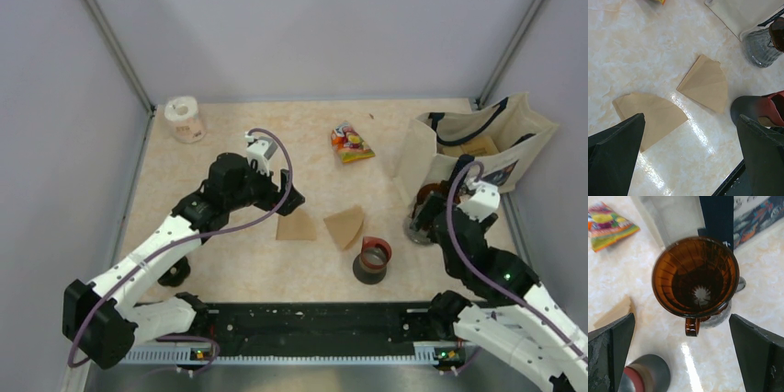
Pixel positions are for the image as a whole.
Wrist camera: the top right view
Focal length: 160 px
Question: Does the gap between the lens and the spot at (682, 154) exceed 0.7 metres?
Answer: No.

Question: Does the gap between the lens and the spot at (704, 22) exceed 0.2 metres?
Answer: Yes.

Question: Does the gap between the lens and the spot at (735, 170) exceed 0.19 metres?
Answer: Yes.

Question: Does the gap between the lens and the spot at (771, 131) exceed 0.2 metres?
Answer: No.

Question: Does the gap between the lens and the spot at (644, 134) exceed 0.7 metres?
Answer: No.

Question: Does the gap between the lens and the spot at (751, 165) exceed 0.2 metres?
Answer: No.

